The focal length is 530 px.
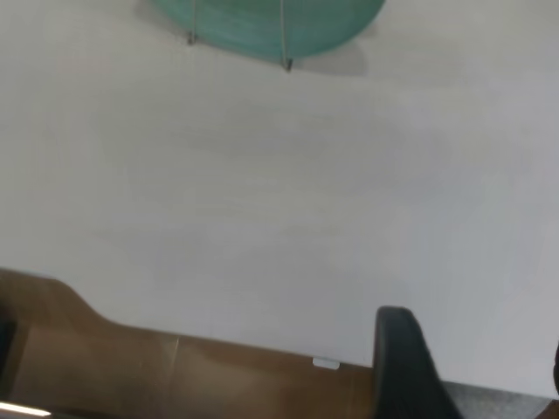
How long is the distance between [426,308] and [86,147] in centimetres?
29.1

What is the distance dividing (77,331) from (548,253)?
14.25 inches

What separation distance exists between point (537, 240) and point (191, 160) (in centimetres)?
28.1

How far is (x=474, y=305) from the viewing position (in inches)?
16.02

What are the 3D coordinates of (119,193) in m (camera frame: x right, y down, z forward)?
(-0.120, -0.016, 0.413)

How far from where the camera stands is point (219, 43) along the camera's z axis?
44.8 cm

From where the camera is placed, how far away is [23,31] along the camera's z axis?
1.446ft

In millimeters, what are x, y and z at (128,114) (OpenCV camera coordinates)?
(-117, -80, 429)

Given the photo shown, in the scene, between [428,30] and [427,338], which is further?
[428,30]

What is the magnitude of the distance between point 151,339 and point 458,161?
0.914 ft

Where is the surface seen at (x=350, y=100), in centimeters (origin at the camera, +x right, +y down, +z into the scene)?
(6.3, -9.5, 44.4)

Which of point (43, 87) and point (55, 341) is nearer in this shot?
point (55, 341)

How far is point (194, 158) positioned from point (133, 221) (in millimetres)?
69

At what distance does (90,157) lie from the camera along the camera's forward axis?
0.419m

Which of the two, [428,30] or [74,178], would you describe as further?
[428,30]

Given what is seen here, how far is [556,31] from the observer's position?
0.472 m

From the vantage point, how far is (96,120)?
0.426 meters

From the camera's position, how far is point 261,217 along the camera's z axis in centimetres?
41.5

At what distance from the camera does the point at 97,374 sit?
0.378 meters

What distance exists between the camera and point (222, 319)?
1.291 ft

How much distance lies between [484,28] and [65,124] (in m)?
0.363
